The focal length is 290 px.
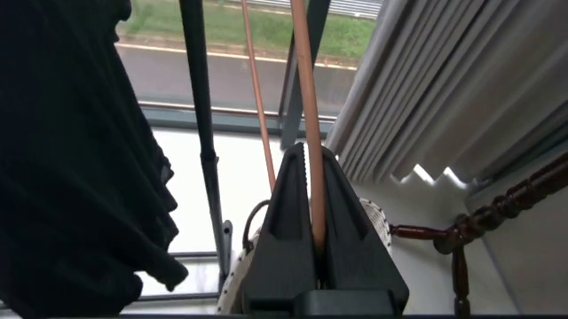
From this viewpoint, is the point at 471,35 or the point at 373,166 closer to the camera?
the point at 471,35

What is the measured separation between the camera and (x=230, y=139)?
4.387ft

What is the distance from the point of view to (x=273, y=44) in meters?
1.099

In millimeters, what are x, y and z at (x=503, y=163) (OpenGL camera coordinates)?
(961, -16, -1236)

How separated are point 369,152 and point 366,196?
0.708 feet

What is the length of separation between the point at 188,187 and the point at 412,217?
3.142 ft

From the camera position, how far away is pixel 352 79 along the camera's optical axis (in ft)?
4.011

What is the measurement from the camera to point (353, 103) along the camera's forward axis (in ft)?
3.325

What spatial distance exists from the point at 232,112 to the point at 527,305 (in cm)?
142.2

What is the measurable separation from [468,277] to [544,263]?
282mm

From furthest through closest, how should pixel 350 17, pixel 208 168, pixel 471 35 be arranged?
pixel 350 17 > pixel 471 35 > pixel 208 168

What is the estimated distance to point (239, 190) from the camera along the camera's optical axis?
1.202m

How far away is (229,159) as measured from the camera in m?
1.276

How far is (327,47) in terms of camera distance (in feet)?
3.542

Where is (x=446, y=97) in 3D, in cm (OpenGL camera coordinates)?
(55.1, 20.8, -95.7)

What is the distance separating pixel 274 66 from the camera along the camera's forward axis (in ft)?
3.855

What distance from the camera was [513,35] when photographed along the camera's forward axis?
82.5 cm

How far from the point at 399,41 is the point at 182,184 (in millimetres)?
939

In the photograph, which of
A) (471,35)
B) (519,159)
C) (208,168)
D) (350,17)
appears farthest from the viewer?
(519,159)

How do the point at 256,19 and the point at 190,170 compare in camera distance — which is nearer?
the point at 256,19

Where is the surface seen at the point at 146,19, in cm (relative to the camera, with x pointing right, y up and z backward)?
(-48.0, 49.6, -100.7)

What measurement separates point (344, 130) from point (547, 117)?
70.3cm
